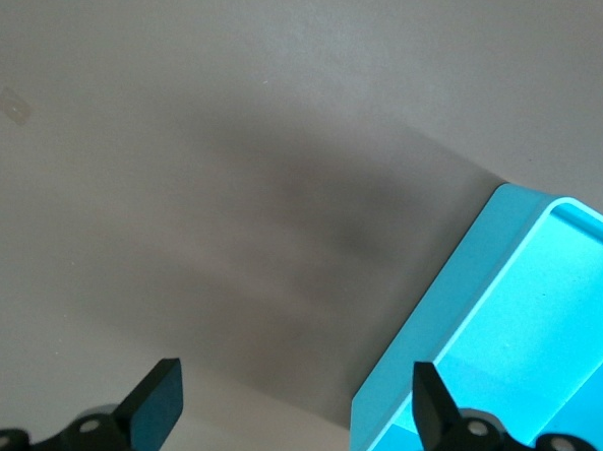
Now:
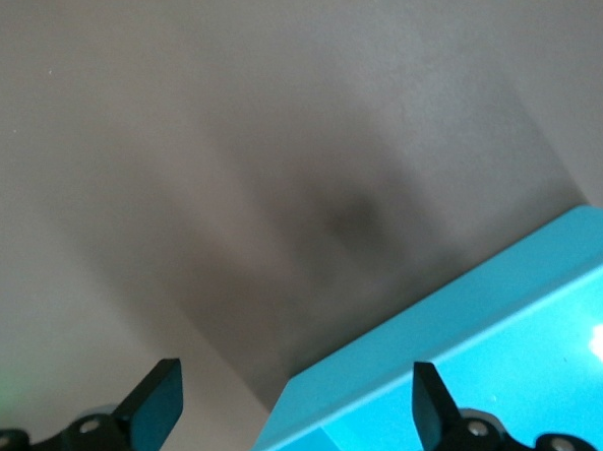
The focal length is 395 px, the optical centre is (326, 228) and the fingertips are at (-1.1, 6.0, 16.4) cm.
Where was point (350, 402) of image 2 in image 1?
[405, 397]
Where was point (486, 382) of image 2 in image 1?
[496, 335]
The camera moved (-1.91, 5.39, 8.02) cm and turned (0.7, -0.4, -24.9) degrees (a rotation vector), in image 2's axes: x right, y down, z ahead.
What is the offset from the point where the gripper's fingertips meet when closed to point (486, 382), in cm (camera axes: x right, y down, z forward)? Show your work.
Match in image 1: (496, 335)
Lens distortion: small
With the camera's turn undone = (496, 335) rotated by (-0.7, 0.4, 24.9) degrees = (438, 403)
Shift in x = 438 - 486 = -48 px
Pixels from centre = 438 - 326 = 112 px
Depth = (focal length · move right - pixels from centre · move ahead) / shift = (395 · (-1.91) - 112 · 8.02) / (-48) = (-754.45 - 898.24) / (-48) = -1652.69 / (-48) = 34.4 cm
Right of the camera ≈ 14.0 cm
Down from the camera ≈ 13.6 cm
From the fingertips = (right, down, depth) - fingertips = (14.0, 13.6, 34.4) - (-1.1, 6.0, 16.4) = (15.1, 7.6, 18.0) cm
Between the fingers? no
